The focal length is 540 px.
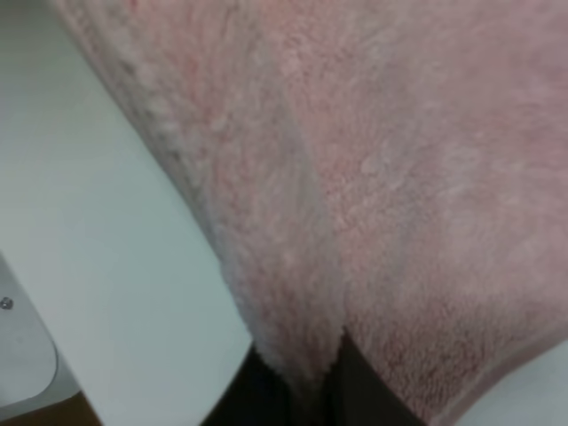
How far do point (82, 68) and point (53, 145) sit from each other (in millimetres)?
28

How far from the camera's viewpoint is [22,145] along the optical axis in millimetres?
184

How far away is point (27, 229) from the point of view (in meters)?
0.194

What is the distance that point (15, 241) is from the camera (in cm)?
19.7

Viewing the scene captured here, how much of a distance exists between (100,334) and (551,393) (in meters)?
0.169

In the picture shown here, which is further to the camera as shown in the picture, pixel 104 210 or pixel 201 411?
pixel 201 411

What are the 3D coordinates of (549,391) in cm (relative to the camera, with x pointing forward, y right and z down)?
(19.8, 9.6, 6.4)

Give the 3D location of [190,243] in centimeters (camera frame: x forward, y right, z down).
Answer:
(19.1, -3.4, 1.0)

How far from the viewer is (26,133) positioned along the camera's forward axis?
0.182 meters

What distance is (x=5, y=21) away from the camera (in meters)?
0.170

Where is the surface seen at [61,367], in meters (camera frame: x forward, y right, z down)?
(0.408, -0.168, 0.114)

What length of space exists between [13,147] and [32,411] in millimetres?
314

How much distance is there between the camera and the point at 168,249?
19.3cm

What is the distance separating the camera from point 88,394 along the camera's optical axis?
8.60 inches

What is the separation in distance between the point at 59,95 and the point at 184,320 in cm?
9.0

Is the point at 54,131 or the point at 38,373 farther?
the point at 38,373

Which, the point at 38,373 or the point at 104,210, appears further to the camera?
the point at 38,373

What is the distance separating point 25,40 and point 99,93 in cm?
2.7

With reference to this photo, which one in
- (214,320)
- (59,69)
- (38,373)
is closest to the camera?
(59,69)

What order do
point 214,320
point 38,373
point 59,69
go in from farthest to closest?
point 38,373 > point 214,320 > point 59,69

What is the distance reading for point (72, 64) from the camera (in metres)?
0.173

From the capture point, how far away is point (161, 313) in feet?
0.663
